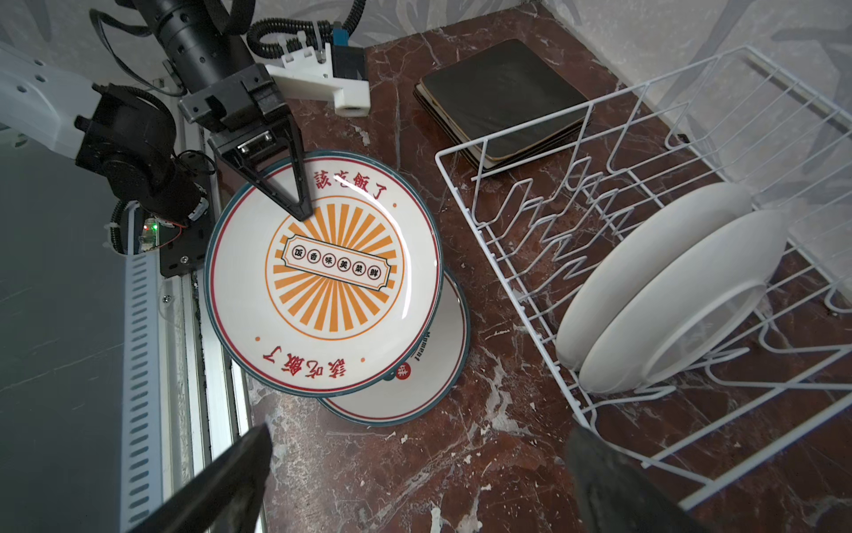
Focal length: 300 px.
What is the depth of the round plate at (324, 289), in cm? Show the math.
Real span: about 20.5 cm
Edge pixels: (216, 331), (433, 221)
Span in pixels = sqrt((433 - 216)^2 + (331 - 221)^2) = 243 px
Distance = focal length * real span / span in pixels = 300 * 20.5 / 243 = 25.3 cm
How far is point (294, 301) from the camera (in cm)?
27.6
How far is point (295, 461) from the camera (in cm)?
31.0
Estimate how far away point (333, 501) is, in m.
0.296
